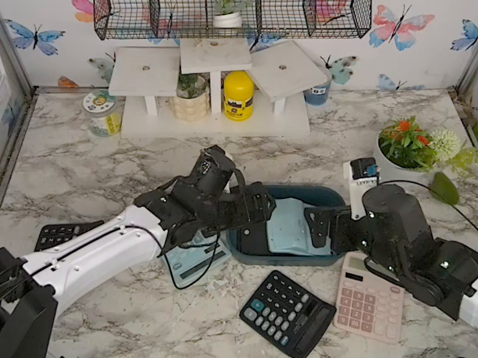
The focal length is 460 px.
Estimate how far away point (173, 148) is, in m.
1.111
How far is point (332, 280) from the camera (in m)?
0.902
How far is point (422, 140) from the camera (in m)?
0.917
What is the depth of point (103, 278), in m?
0.524
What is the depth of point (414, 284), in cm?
56.6
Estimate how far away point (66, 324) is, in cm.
85.2
